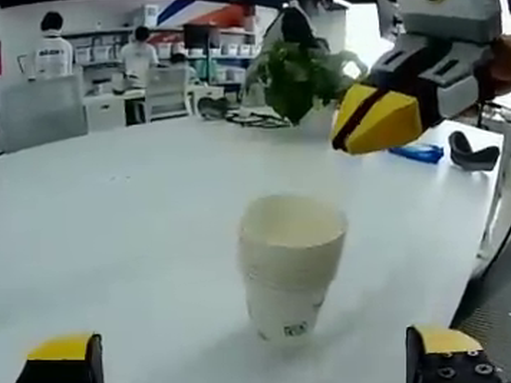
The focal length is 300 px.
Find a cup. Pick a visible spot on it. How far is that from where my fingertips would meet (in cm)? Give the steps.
Where the fingertips would meet: at (246, 309), depth ≈ 12.4 cm
Cup: at (292, 235), depth ≈ 19.6 cm
Forward = object depth - fingertip depth = 19.6 - 12.4 = 7.2 cm
Right of the fingertips ≈ 2.8 cm
Down from the fingertips ≈ -2.2 cm
Distance = √(forward² + right² + down²) = √(7.2² + 2.8² + (-2.2)²) = 8.0 cm
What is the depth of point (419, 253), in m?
0.353
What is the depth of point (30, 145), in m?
1.221
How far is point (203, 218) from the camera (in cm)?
44.4
